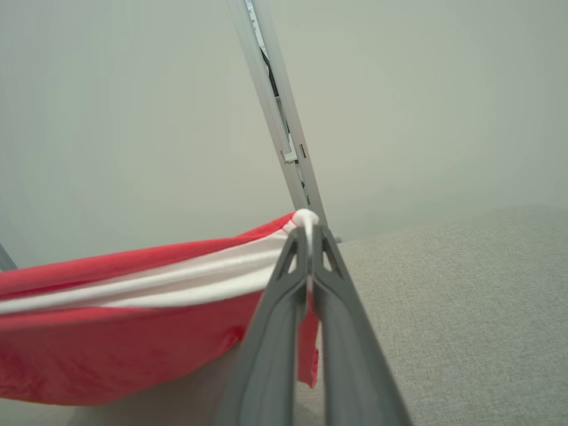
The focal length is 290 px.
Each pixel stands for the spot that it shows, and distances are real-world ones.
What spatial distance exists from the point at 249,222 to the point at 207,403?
546 mm

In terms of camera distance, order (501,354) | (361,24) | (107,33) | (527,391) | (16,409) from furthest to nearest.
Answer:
1. (107,33)
2. (361,24)
3. (16,409)
4. (501,354)
5. (527,391)

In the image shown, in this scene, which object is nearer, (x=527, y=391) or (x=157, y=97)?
(x=527, y=391)

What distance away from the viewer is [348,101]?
2.179 ft

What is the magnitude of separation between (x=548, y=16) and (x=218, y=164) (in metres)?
0.782

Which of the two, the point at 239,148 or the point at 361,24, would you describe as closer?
the point at 361,24

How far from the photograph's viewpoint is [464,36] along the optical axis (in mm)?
577

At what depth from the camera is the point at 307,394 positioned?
0.257m

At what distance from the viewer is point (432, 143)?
669 mm

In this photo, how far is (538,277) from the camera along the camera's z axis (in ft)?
0.968

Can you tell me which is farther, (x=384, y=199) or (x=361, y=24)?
(x=384, y=199)

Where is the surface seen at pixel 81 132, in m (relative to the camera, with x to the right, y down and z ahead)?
(-0.520, -0.208, 0.769)

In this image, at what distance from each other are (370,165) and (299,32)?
337 mm

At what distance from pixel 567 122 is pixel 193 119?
85.9 centimetres

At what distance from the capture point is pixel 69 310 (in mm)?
131

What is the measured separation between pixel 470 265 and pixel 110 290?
14.68 inches

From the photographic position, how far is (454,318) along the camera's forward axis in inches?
11.05

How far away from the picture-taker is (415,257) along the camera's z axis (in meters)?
0.392

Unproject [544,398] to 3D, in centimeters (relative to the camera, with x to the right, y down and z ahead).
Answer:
(18.9, 13.5, 19.5)

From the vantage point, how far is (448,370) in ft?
0.780

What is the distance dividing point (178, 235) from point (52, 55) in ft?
1.729

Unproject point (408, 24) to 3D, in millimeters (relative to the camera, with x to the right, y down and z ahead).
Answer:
(259, -392, 586)

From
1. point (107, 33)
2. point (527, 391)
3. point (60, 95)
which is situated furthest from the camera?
point (60, 95)
